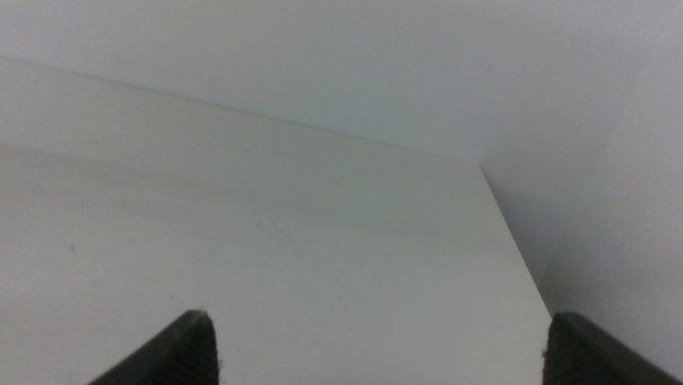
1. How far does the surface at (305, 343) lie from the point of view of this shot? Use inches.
13.5 inches.
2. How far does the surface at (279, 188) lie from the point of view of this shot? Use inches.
19.8 inches.
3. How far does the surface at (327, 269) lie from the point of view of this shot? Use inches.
16.3 inches.
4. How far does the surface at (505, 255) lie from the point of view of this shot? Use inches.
19.5 inches.
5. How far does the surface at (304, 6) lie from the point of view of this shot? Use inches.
23.1 inches.
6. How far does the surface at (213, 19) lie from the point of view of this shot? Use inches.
23.3 inches.
